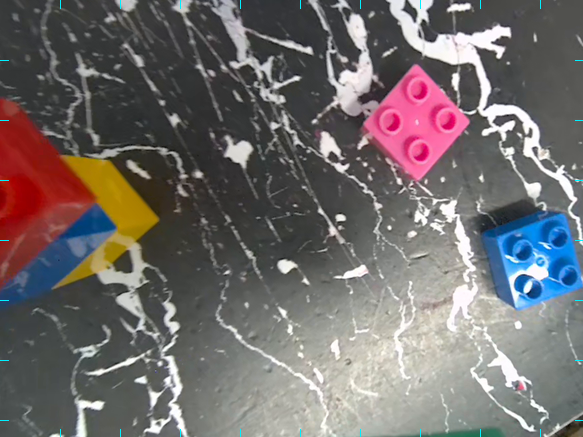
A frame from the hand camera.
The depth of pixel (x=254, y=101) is twenty centimetres.
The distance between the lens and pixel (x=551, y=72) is nineteen centimetres.
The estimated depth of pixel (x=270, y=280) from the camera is twenty centimetres.
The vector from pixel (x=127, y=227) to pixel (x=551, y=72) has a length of nineteen centimetres.
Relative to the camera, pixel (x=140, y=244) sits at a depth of twenty-one centimetres.
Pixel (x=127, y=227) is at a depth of nineteen centimetres.
